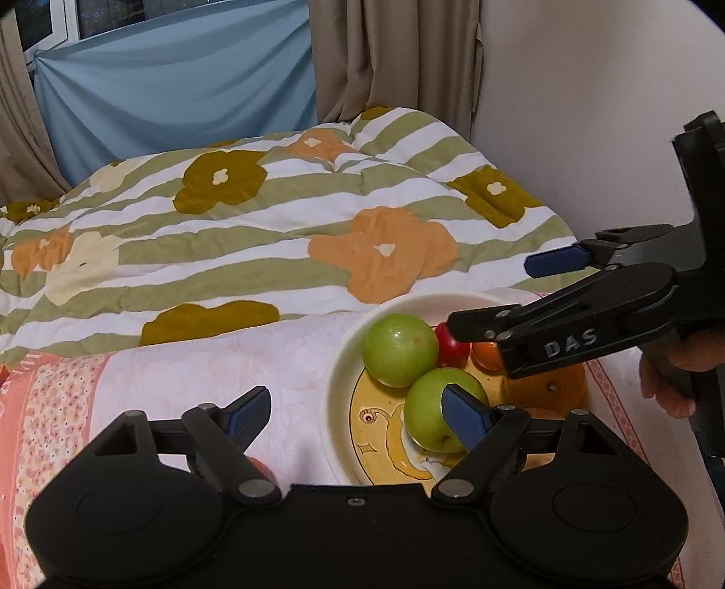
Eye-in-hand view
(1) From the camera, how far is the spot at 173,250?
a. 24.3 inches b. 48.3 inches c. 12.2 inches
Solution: a
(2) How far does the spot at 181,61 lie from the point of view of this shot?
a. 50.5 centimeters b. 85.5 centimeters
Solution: b
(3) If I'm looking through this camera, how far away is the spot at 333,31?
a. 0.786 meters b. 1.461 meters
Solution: a
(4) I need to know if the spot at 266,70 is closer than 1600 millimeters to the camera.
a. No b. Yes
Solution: b
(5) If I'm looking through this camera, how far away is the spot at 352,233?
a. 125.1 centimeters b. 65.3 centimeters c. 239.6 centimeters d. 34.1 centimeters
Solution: b
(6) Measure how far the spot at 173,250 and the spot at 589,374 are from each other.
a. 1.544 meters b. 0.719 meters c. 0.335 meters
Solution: b
